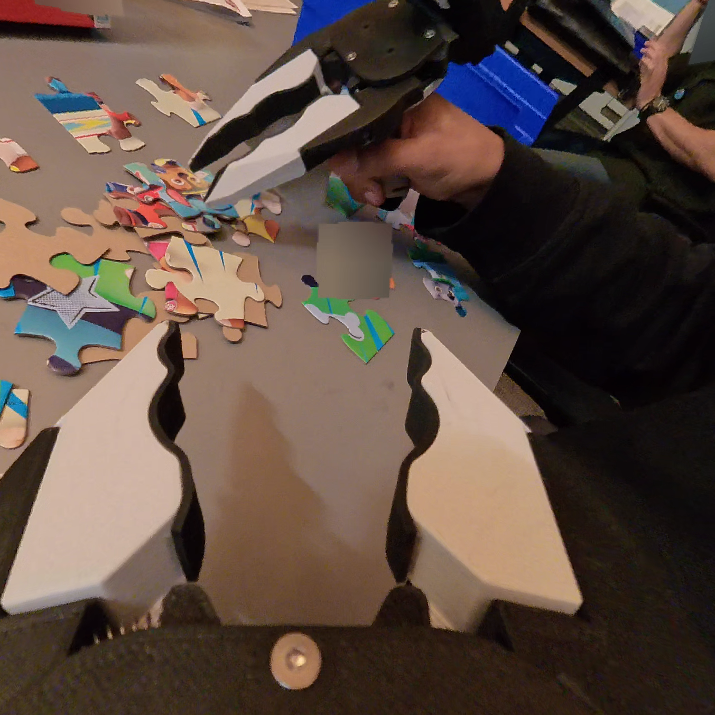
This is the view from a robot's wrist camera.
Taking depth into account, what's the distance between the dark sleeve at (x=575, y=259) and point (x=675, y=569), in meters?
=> 0.211 m
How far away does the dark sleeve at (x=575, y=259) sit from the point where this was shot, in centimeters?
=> 34.4 cm
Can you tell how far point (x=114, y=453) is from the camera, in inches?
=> 3.0 in
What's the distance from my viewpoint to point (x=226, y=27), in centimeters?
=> 47.3 cm
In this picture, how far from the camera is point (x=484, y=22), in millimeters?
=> 248 mm
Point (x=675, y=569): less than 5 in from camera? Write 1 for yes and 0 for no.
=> 0
